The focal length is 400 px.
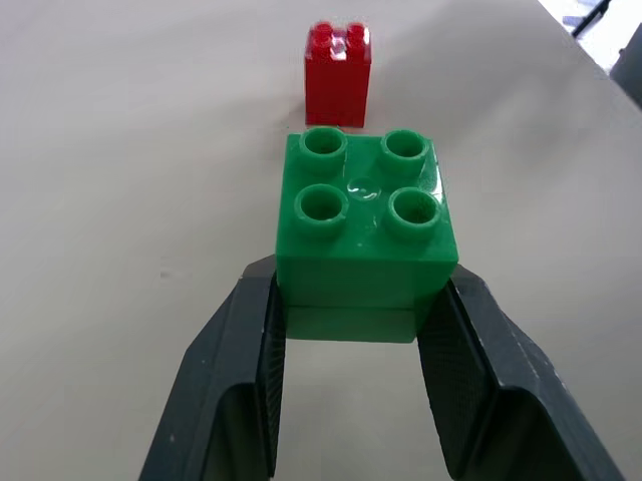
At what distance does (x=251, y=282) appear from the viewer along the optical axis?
0.079 m

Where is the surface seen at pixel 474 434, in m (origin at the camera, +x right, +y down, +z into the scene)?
(0.025, 0.032, 0.064)

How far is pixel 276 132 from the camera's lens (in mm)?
217

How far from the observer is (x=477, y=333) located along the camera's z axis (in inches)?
2.56

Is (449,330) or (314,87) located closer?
(449,330)

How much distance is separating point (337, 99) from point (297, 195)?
15.6cm

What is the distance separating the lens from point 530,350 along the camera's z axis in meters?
0.063

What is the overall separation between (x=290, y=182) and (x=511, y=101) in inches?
8.23

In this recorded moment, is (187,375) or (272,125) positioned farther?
(272,125)

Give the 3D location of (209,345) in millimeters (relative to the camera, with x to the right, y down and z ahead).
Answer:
(-18, 17, 65)

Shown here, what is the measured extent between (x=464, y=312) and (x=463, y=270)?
0.014 metres

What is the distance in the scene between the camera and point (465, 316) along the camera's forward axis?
0.228ft

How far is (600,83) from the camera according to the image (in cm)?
24.9

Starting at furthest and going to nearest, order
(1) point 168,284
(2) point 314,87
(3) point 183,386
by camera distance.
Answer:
(2) point 314,87, (1) point 168,284, (3) point 183,386

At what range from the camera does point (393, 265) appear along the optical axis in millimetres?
72

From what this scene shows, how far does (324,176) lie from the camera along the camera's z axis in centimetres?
8.2

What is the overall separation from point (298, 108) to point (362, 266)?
18.0cm

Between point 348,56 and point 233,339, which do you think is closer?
point 233,339

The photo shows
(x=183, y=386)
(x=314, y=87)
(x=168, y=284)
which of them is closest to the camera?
(x=183, y=386)

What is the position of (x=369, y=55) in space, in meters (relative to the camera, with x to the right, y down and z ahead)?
(0.025, -0.095, 0.200)

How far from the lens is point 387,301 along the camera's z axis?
0.265 ft
